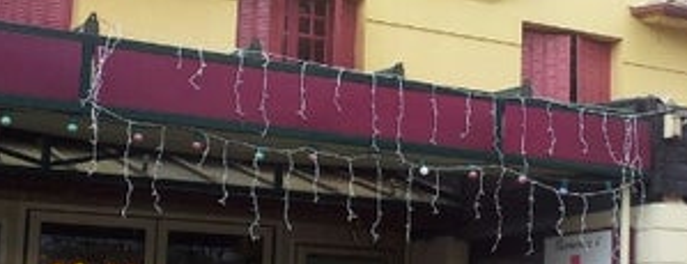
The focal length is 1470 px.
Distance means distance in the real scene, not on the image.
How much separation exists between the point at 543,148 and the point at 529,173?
0.32m

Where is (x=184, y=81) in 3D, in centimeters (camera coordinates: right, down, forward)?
(-100, -32, 947)

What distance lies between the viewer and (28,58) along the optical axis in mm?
8996

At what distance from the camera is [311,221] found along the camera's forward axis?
13662 millimetres

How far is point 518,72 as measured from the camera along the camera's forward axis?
15.4m

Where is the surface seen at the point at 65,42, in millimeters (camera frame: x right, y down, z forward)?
(-1681, -543, 9092)

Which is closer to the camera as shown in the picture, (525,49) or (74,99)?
(74,99)

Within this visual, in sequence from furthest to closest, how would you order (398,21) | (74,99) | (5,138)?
(398,21)
(5,138)
(74,99)

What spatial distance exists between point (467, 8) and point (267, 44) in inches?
86.4

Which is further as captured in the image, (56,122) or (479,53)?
(479,53)

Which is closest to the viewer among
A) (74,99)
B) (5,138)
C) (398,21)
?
(74,99)

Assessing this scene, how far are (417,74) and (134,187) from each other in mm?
3462

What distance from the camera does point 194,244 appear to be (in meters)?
13.4

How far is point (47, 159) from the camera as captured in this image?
11396mm

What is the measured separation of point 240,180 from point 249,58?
2753mm

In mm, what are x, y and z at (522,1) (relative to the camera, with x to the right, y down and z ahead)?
(1908, -1396, 15575)

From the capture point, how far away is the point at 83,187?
497 inches

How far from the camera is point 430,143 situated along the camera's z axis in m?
10.2

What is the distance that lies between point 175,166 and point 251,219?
1596 mm

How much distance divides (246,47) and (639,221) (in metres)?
4.92

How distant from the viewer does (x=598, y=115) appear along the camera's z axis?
36.0 feet

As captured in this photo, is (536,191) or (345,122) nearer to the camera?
(345,122)

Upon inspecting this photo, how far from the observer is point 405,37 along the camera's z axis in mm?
14906
